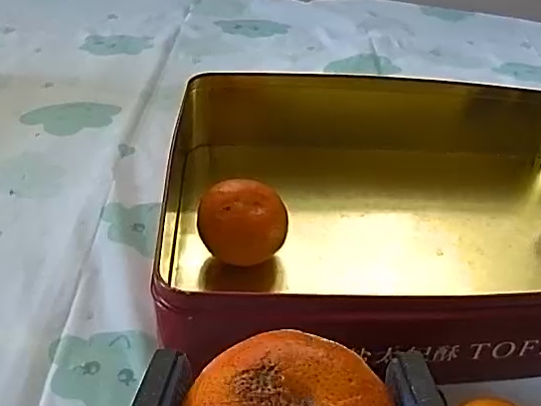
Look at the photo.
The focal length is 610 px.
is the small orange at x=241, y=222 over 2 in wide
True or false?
False.

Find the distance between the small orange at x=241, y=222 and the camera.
265 mm.

